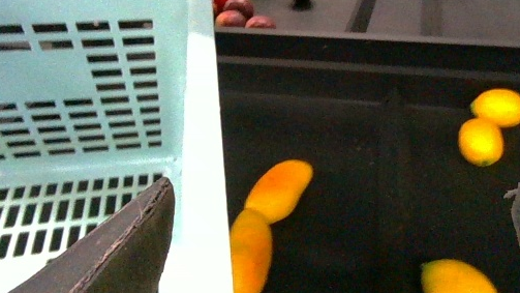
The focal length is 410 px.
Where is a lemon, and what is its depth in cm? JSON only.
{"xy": [480, 135], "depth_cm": 65.1}
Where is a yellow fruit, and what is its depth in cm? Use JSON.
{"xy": [500, 106], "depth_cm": 69.8}
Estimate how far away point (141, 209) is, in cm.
8.4
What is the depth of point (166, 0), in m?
0.30
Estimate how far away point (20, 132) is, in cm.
35.6
